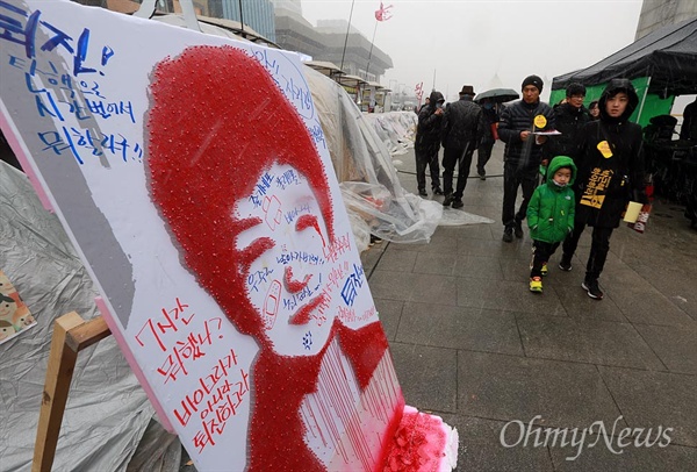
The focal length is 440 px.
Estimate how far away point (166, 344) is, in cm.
108.1
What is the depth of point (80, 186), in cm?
101.0
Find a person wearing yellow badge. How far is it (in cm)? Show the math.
Location: (605, 177)
Opposite edges: (589, 295), (624, 79)
Span in the image = sqrt((624 - 589)^2 + (295 - 79)^2) = 219 px
Actual span: about 137.9 cm
Distance from the camera = focal length * actual span / span in the image = 440 * 137.9 / 219 = 277.1 cm
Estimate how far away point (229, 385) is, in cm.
116.8
